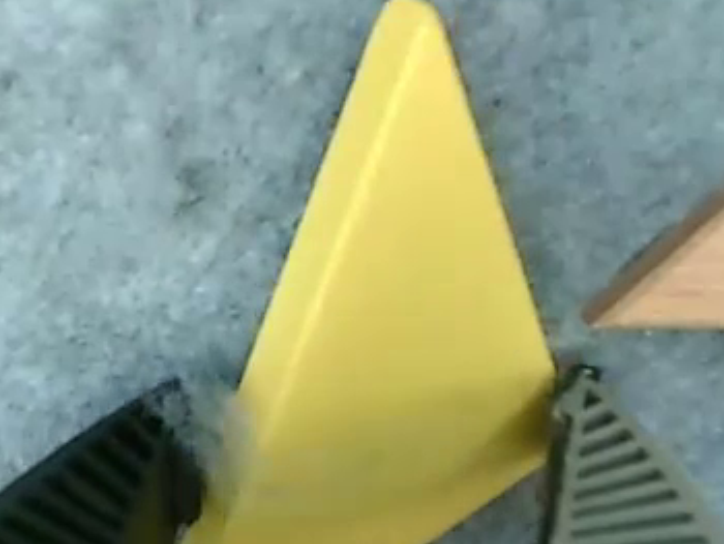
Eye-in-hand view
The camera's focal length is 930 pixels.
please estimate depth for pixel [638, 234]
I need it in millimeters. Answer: Around 115 millimeters.
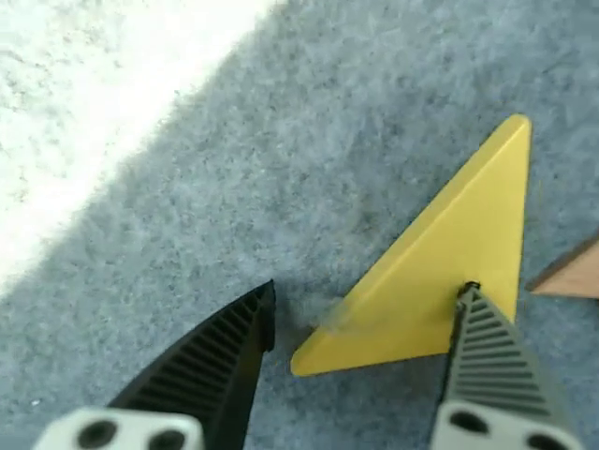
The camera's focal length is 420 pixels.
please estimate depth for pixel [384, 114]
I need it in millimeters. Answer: Around 95 millimeters.
